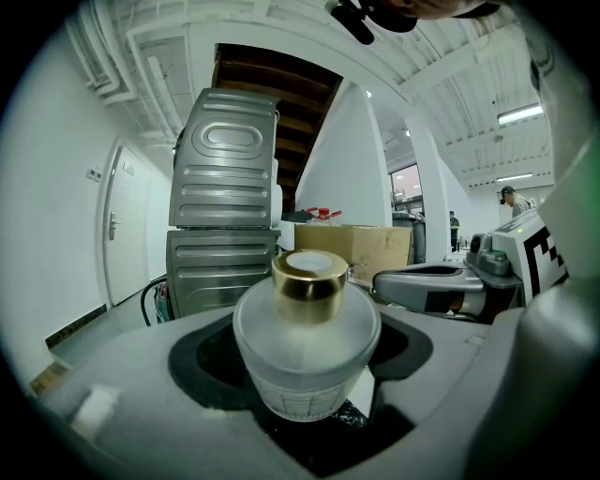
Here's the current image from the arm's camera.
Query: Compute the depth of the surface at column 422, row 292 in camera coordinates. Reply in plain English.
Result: Looking through the camera, the surface at column 422, row 292 is about 9.1 centimetres away.
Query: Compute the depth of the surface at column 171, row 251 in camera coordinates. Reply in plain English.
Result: Looking through the camera, the surface at column 171, row 251 is about 47.3 centimetres away.
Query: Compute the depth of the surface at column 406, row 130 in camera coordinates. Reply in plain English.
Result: Looking through the camera, the surface at column 406, row 130 is about 387.8 centimetres away.
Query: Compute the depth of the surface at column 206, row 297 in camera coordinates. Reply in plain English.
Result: Looking through the camera, the surface at column 206, row 297 is about 52.7 centimetres away.
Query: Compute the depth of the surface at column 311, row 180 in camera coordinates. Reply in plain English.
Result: Looking through the camera, the surface at column 311, row 180 is about 200.3 centimetres away.
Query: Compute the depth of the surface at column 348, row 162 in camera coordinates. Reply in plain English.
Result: Looking through the camera, the surface at column 348, row 162 is about 126.4 centimetres away.
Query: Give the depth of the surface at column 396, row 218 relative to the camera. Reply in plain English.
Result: In camera coordinates, the surface at column 396, row 218 has a depth of 115.1 centimetres.
